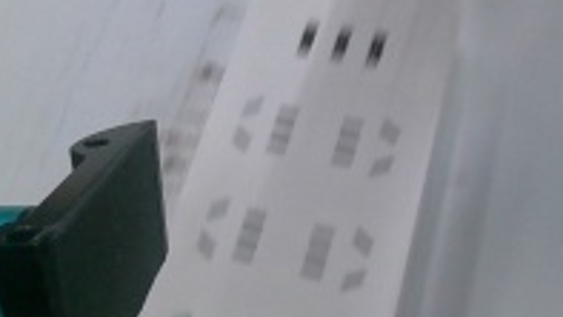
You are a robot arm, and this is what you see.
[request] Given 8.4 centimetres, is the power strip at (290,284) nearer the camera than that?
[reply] no
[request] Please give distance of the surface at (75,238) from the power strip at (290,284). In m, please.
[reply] Looks like 0.138 metres.
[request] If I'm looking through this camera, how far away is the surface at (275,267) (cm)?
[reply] Roughly 21.4 centimetres.
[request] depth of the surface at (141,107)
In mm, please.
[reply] I'd estimate 284 millimetres.
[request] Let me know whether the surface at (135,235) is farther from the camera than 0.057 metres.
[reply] yes
